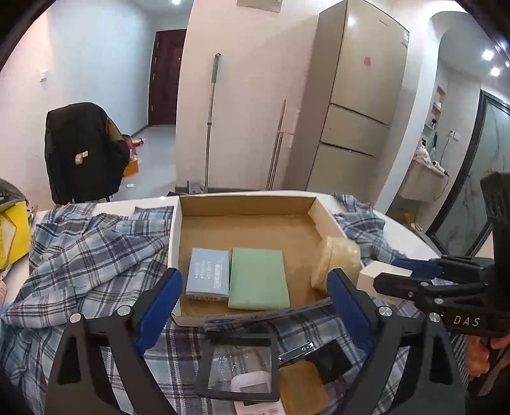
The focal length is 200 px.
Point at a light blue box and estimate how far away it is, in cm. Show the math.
Location: (209, 275)
Endpoints: (188, 271), (229, 274)
Span in the image = √((229 − 188)² + (274 − 271)²) = 41 px
Actual span ≈ 4.6 cm
Depth = focal length × actual span ÷ span in the image = 200 × 4.6 ÷ 41 = 22.4 cm
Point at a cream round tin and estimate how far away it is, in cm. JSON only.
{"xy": [338, 255], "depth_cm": 20.3}
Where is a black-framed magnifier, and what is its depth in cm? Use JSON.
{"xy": [239, 367], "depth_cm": 14.8}
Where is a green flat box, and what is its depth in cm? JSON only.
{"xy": [258, 278], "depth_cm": 23.3}
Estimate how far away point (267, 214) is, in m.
0.338
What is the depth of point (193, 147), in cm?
143.3
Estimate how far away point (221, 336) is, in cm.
15.7
